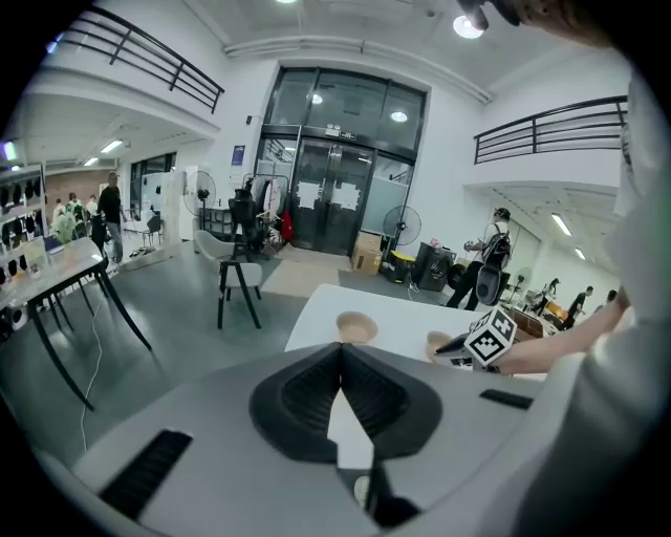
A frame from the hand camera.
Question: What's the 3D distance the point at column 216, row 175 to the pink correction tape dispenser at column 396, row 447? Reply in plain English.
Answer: I don't see the pink correction tape dispenser anywhere in the frame.

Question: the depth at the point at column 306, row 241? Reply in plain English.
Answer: It's 3.66m away.

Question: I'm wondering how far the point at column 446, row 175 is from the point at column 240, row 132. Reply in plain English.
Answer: roughly 4.64m

